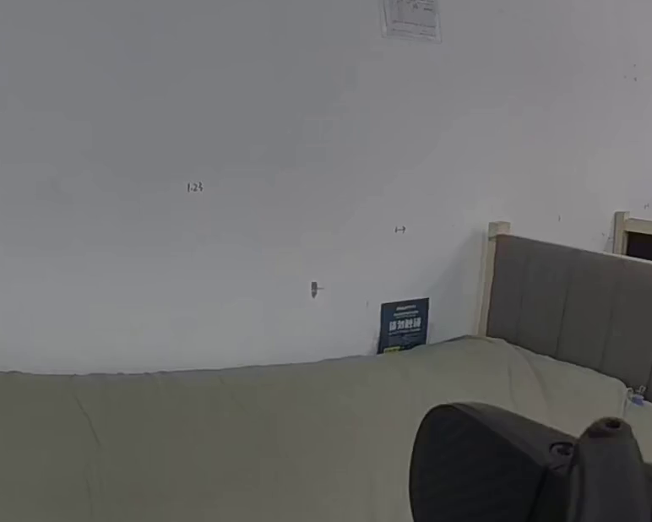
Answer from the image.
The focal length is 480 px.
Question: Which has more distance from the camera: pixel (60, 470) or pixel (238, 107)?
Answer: pixel (238, 107)

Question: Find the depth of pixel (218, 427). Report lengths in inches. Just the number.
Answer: 35.8

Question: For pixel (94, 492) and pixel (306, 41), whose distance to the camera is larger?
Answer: pixel (306, 41)

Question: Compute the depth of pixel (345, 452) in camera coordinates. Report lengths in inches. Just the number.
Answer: 34.3

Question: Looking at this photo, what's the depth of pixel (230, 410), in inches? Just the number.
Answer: 39.0

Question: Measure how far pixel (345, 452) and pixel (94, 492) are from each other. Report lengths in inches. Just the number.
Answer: 17.4

